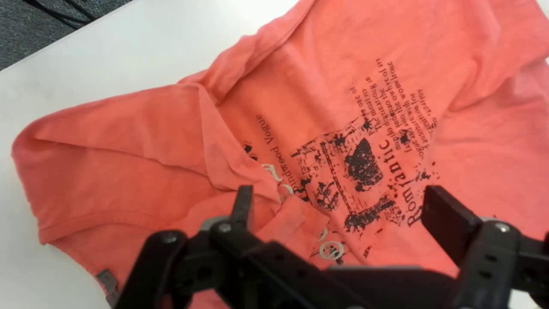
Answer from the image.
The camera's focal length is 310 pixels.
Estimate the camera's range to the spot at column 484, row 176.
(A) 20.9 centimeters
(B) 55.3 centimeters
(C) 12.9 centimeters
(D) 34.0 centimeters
D

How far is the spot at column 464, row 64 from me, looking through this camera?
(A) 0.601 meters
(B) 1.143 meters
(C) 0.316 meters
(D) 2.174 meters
C

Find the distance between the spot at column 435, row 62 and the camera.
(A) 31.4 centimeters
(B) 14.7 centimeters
A

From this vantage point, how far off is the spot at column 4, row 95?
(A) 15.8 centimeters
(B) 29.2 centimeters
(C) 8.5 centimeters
B

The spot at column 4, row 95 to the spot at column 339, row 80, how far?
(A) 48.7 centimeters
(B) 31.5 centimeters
B

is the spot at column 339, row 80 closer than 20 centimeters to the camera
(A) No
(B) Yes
A

